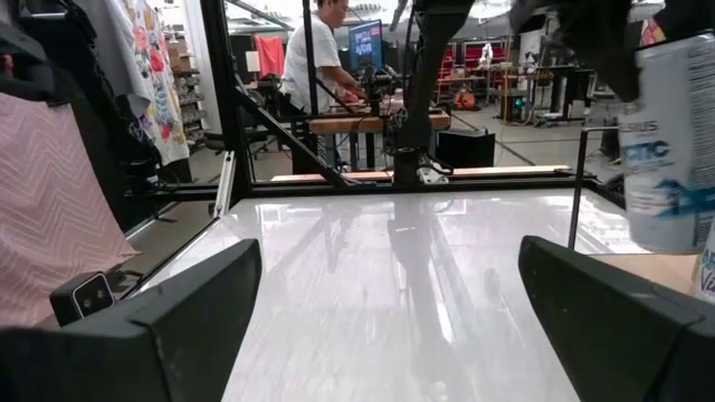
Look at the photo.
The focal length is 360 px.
gripper-frame offset to the tall can at pixel column 666, row 122? [cm]
right: 20.9 / up: 1.9 / forward: 16.4
